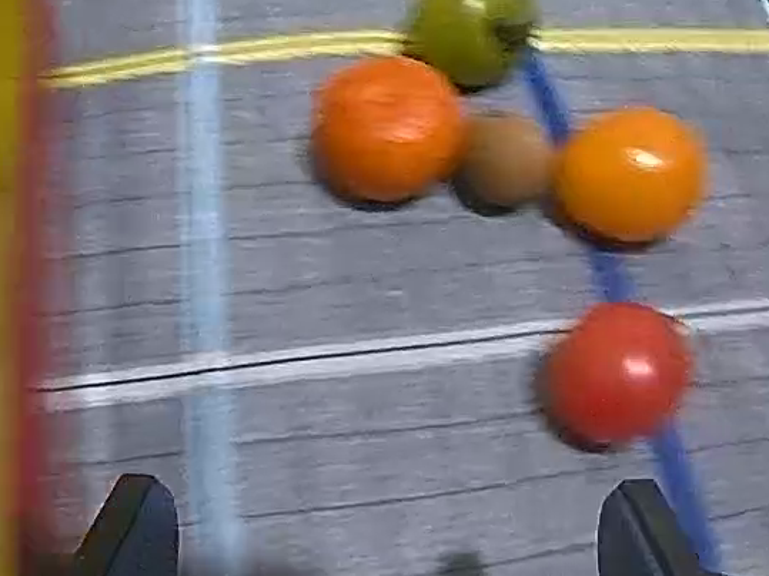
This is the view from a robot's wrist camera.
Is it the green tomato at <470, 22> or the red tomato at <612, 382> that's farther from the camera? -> The green tomato.
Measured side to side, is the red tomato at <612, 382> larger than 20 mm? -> Yes.
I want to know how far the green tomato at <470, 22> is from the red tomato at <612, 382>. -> 113 mm.
